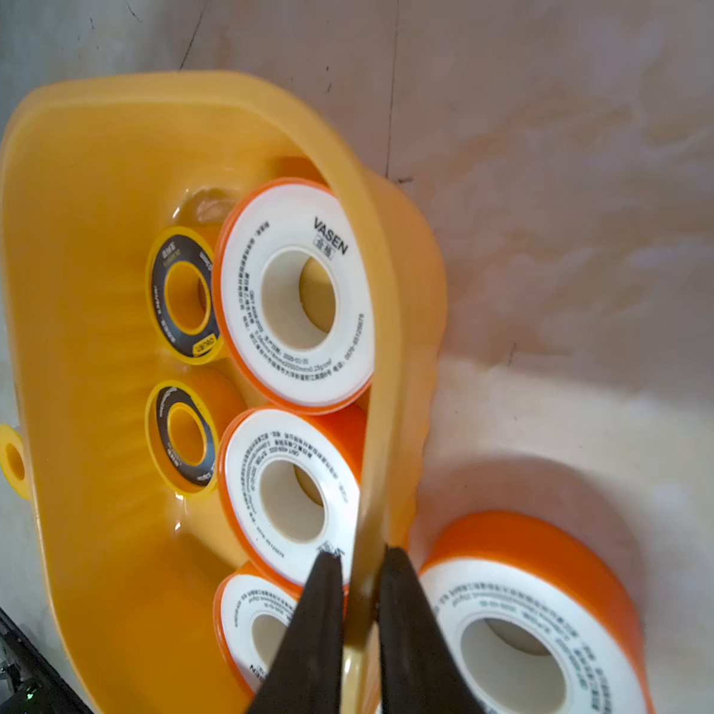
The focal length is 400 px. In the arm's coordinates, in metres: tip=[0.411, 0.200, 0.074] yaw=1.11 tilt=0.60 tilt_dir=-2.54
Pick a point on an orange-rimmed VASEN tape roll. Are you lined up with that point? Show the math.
Orange-rimmed VASEN tape roll: pixel (287, 457)
Going straight down, the gripper lands at: (363, 573)
Error right in the picture ≈ -0.055 m
Error up in the picture ≈ -0.001 m
Picture right, in the arm's axes = (cos(yaw), sin(yaw)) = (cos(1.11), sin(1.11)) = (0.445, 0.896)
Picture up, in the arm's axes = (-sin(yaw), cos(yaw)) = (-0.896, 0.445)
Move = error right × picture right + error up × picture up = -0.055 × (0.445, 0.896) + (-0.001) × (-0.896, 0.445) = (-0.024, -0.050) m
Target = tip + move = (0.411, 0.200) + (-0.024, -0.050) = (0.387, 0.150) m
Distance to move = √((-0.024)² + (-0.050)²) = 0.055 m
Lined up (within 0.02 m)? 0.055 ≥ 0.02, so no
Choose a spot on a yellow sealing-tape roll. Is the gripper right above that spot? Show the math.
Yellow sealing-tape roll: pixel (180, 263)
Going straight down, the gripper lands at: (363, 573)
Error right in the picture ≈ -0.115 m
Error up in the picture ≈ 0.067 m
Picture right, in the arm's axes = (cos(yaw), sin(yaw)) = (cos(1.11), sin(1.11)) = (0.445, 0.896)
Picture up, in the arm's axes = (-sin(yaw), cos(yaw)) = (-0.896, 0.445)
Move = error right × picture right + error up × picture up = -0.115 × (0.445, 0.896) + 0.067 × (-0.896, 0.445) = (-0.111, -0.073) m
Target = tip + move = (0.411, 0.200) + (-0.111, -0.073) = (0.300, 0.127) m
Distance to move = √((-0.111)² + (-0.073)²) = 0.133 m
Lined up (within 0.02 m)? 0.133 ≥ 0.02, so no
